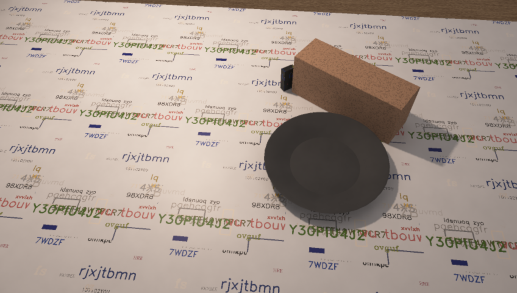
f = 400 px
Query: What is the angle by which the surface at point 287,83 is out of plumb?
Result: 0 degrees
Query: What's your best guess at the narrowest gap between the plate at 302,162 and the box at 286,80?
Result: 8.9 centimetres
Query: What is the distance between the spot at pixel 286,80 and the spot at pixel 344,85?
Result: 13.4 centimetres
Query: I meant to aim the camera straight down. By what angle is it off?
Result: 38 degrees
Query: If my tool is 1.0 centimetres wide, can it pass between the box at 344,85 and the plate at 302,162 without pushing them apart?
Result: no
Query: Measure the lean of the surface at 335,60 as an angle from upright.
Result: 90 degrees
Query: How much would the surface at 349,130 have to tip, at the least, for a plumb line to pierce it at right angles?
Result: 27 degrees
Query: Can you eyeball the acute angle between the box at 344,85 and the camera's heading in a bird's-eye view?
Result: 50 degrees
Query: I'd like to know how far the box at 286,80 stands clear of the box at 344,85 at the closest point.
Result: 0.4 centimetres
